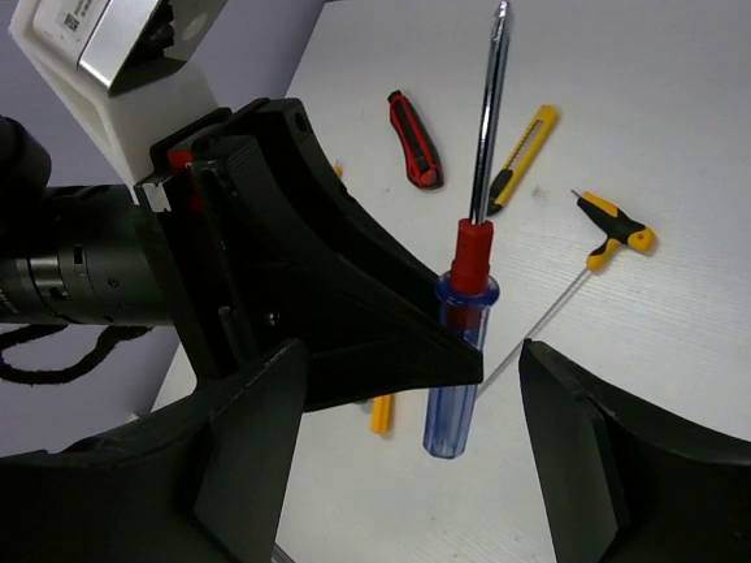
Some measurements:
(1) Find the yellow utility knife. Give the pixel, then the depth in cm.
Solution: [520, 163], 51 centimetres
